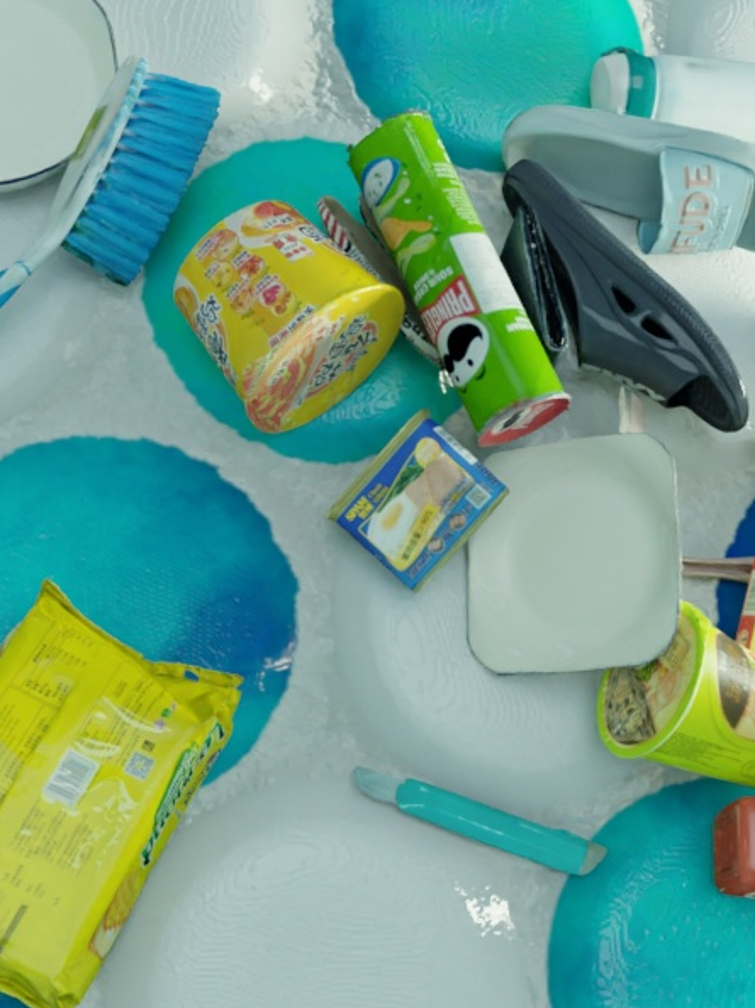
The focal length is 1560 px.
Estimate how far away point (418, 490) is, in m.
1.052
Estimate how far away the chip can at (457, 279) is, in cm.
109.2
